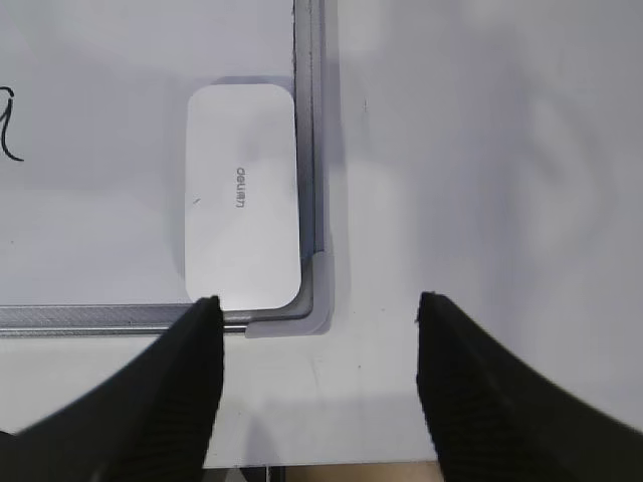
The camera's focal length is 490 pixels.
In camera coordinates, the point at (151, 248) has a depth of 12 inches.
The point at (303, 450) appears at a camera distance of 11 inches.
The camera is separated from the point at (613, 435) by 3 inches.
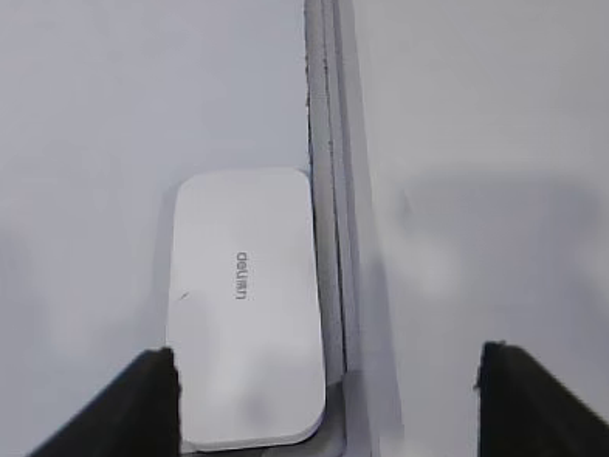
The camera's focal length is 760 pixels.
In camera coordinates, the point at (44, 41) has a depth of 18 inches.
The point at (485, 0) appears at a camera distance of 19 inches.
The camera is separated from the point at (313, 143) by 16 inches.
